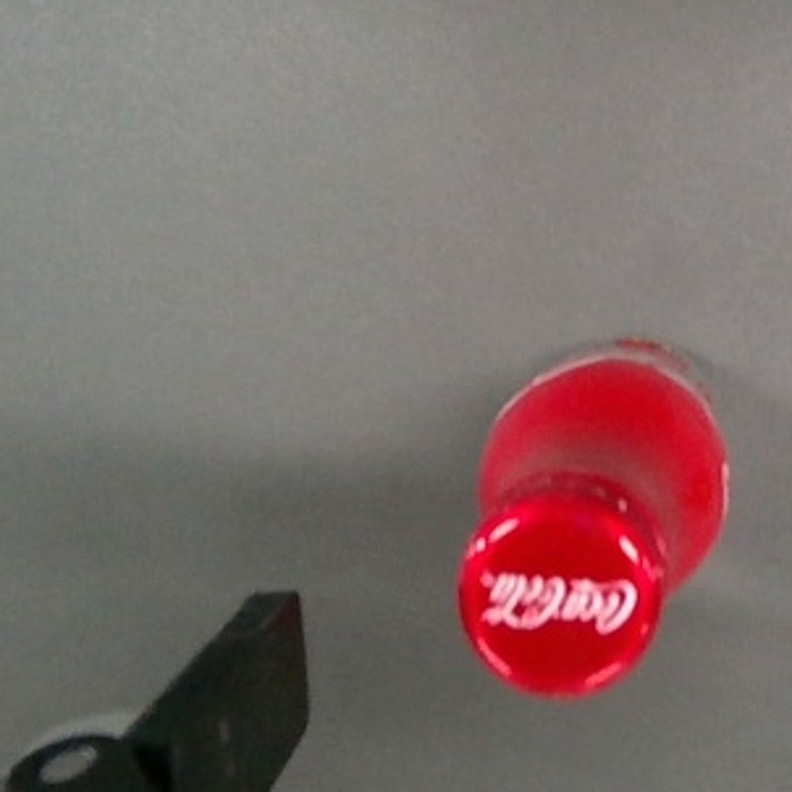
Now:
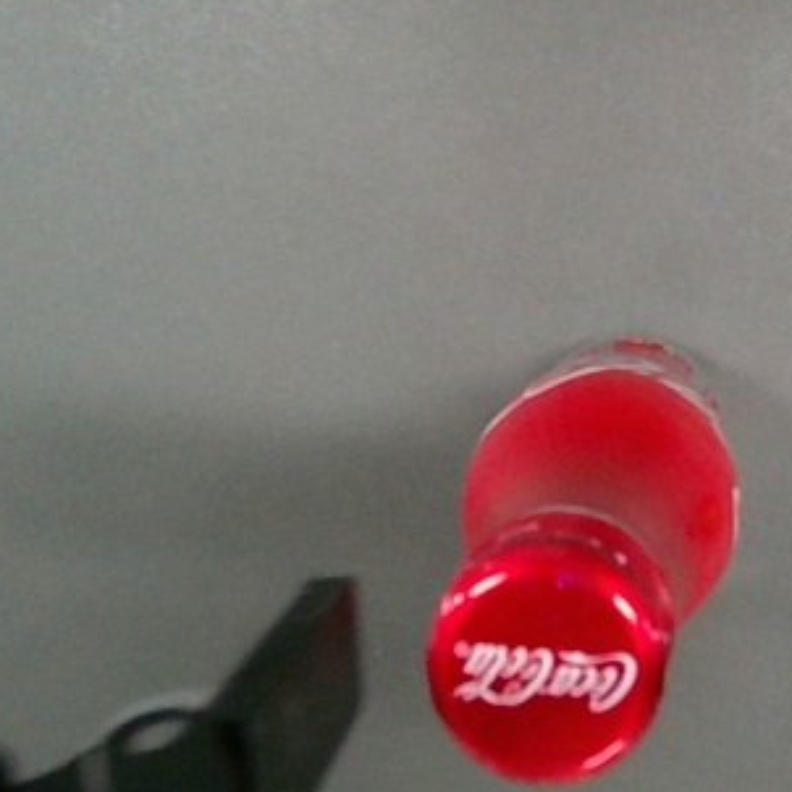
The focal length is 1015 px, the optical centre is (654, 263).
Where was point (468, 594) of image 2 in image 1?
[489, 538]
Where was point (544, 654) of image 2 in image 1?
[557, 583]
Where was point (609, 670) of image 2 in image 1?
[613, 596]
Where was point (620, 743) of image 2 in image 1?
[619, 664]
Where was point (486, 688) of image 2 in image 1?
[508, 613]
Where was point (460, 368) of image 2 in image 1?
[470, 368]
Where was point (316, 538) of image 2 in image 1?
[335, 529]
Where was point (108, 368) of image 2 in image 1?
[141, 370]
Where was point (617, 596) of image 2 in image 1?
[622, 537]
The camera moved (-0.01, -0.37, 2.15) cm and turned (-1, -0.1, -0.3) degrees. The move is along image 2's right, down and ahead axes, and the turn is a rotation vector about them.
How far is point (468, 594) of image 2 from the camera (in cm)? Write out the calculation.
Match in image 1: (489, 538)
Lens distortion: small
With the camera's turn undone = (489, 538) rotated by (1, 0.1, 0.3) degrees = (490, 518)
Parallax in y = 518 - 594 = -76 px
Pixels from centre = 518 - 263 = 255 px
Depth = (focal length * move down - pixels from centre * move ahead) / parallax = (1015 * (-0.37) - 255 * 2.15) / (-76) = (-375.55 - 548.25) / (-76) = -923.8 / (-76) = 12.2 cm
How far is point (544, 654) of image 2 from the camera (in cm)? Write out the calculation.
Match in image 1: (557, 583)
Lens distortion: small
With the camera's turn undone = (557, 583) rotated by (1, 0.1, 0.3) degrees = (558, 563)
Parallax in y = 563 - 654 = -91 px
Pixels from centre = 563 - 263 = 300 px
Depth = (focal length * move down - pixels from centre * move ahead) / parallax = (1015 * (-0.37) - 300 * 2.15) / (-91) = (-375.55 - 645) / (-91) = -1020.55 / (-91) = 11.2 cm
